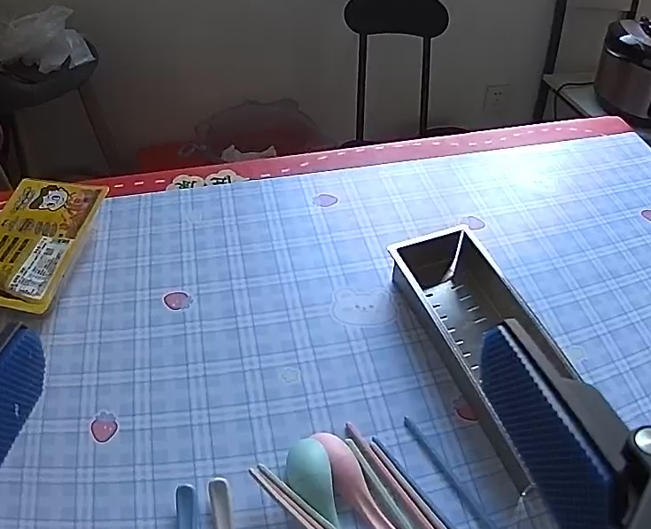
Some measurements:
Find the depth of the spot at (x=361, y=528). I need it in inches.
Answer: 15.7 in
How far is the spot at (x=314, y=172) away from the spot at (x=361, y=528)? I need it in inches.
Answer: 18.0 in
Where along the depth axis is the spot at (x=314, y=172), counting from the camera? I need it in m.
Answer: 0.710 m
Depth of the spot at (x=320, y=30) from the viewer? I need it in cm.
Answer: 133.6 cm
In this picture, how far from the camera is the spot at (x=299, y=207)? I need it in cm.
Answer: 66.1 cm
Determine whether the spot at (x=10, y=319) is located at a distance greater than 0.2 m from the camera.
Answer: yes
